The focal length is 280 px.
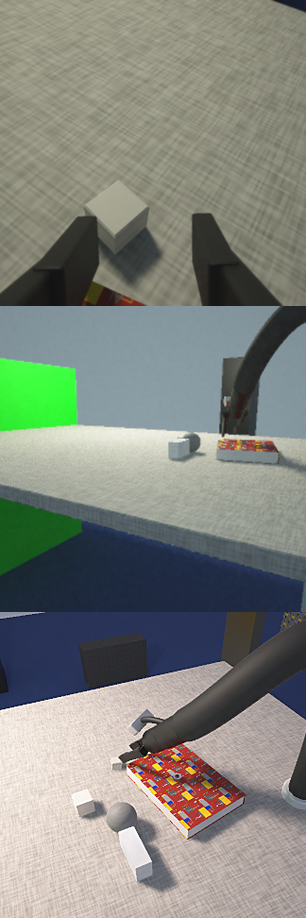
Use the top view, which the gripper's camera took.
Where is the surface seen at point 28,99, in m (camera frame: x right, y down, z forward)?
(-0.101, -0.043, 0.234)

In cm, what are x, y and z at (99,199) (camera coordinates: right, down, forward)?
(-2.9, 2.5, 15.3)

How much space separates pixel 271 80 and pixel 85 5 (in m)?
0.24

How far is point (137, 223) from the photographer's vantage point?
0.502 feet

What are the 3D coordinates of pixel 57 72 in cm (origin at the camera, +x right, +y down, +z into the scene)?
(-8.7, -7.4, 26.1)

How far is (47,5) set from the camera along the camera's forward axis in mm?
341

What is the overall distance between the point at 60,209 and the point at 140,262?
5.9cm

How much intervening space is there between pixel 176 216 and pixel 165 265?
0.103ft

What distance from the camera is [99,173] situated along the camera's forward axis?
0.635ft

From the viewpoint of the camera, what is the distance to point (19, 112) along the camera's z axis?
224 millimetres

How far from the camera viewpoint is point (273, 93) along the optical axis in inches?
10.72

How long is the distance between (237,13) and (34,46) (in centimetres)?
27.0

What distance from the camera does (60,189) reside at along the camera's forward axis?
18.3 cm

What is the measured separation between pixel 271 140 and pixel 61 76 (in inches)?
7.60

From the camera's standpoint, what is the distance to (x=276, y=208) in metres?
0.19

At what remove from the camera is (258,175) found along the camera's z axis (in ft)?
0.67

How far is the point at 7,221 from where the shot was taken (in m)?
0.17
